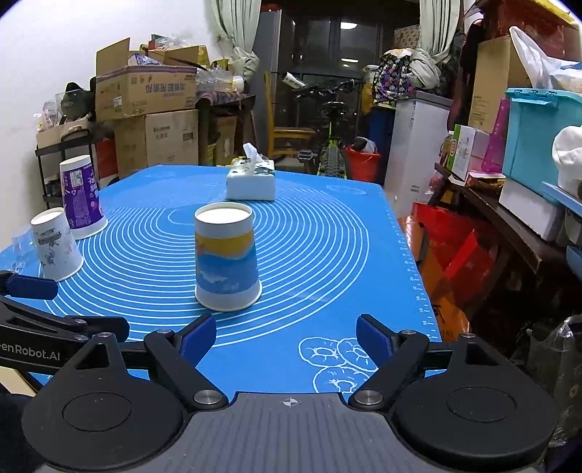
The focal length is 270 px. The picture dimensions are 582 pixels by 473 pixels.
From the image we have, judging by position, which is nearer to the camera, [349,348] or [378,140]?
[349,348]

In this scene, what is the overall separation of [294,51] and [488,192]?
2.767 meters

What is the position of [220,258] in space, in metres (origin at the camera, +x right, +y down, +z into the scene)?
(-0.060, 0.003, 0.222)

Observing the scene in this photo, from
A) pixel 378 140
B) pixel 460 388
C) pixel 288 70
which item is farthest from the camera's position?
pixel 288 70

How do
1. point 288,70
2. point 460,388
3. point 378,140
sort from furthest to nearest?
point 288,70 > point 378,140 > point 460,388

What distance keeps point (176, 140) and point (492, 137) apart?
1.314 meters

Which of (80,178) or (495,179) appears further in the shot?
(495,179)

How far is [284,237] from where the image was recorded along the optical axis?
0.377 m

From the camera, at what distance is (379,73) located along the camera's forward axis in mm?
1707

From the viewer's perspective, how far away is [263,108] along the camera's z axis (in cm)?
203.9

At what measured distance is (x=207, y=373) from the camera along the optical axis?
183mm

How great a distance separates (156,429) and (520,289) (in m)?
0.845

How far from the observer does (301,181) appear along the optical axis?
0.632 metres

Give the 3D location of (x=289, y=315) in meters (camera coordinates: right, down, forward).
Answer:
(-0.002, 0.054, 0.246)

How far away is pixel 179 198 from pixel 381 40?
313.2 cm

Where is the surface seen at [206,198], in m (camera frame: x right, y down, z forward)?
(-0.162, -0.109, 0.493)

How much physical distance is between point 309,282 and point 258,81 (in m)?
2.128

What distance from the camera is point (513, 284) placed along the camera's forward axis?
21.82 inches

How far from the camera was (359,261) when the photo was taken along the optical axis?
0.337m

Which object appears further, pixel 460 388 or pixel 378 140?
pixel 378 140

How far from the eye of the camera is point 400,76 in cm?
161.5

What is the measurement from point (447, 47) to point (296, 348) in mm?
2152

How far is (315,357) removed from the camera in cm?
20.5
